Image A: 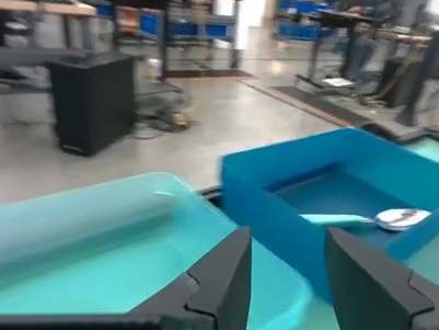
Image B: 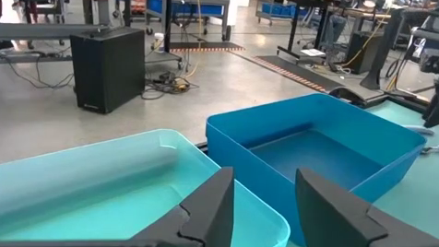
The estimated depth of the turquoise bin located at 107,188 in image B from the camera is one foot.
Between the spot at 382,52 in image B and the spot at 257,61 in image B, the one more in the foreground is the spot at 382,52 in image B.
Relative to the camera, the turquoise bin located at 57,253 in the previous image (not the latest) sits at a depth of one foot.
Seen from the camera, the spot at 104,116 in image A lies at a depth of eight feet.
